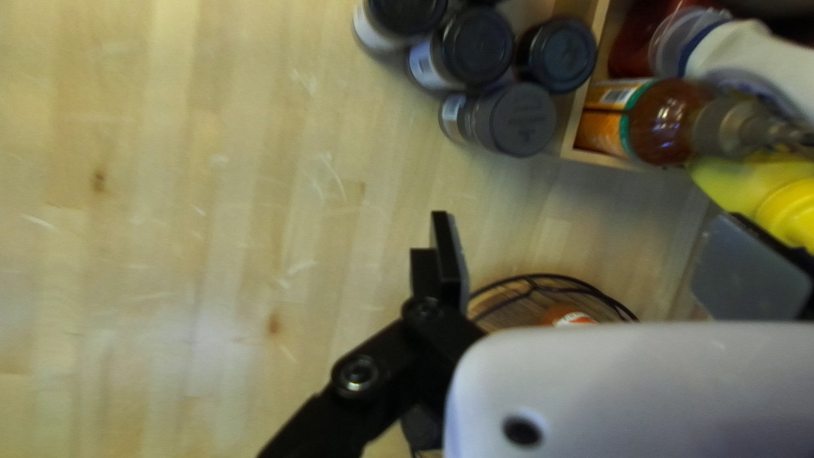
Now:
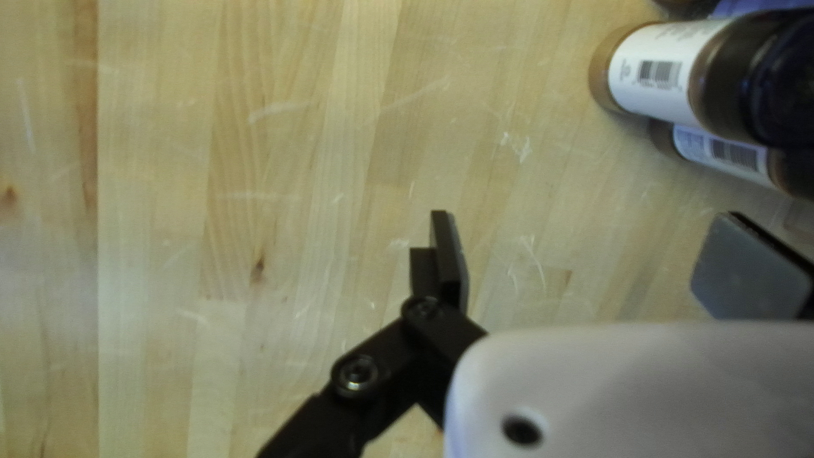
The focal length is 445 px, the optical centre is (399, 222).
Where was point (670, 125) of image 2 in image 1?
[406, 60]
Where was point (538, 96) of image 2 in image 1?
[315, 43]
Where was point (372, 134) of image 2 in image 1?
[188, 69]
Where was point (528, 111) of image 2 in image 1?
[309, 54]
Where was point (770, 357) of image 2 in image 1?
on the gripper
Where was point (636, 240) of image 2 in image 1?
[411, 158]
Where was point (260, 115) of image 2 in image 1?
[95, 51]
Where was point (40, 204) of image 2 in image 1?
out of view
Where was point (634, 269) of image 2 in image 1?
[413, 182]
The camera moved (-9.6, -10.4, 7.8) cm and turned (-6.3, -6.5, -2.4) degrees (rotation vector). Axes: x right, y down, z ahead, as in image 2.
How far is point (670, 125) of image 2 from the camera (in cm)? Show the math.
Match in image 1: (406, 60)
Lens distortion: small
Without the rotation = (406, 60) rotated by (6.3, 6.5, 2.4) degrees = (467, 2)
Parallax in x = 467 - 670 = -203 px
Pixels from centre = 467 - 399 = 68 px
Depth = (focal length · move right - pixels from centre · move ahead) / parallax = (445 · (-9.6) - 68 · 7.8) / (-203) = (-4272 - 530.4) / (-203) = -4802.4 / (-203) = 23.7 cm
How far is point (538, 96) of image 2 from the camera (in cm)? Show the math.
Match in image 1: (315, 43)
Lens distortion: small
Without the rotation = (315, 43) rotated by (6.3, 6.5, 2.4) degrees = (372, -16)
Parallax in x = 372 - 538 = -166 px
Pixels from centre = 372 - 399 = -27 px
Depth = (focal length · move right - pixels from centre · move ahead) / parallax = (445 · (-9.6) - (-27) · 7.8) / (-166) = (-4272 - (-210.6)) / (-166) = -4061.4 / (-166) = 24.5 cm
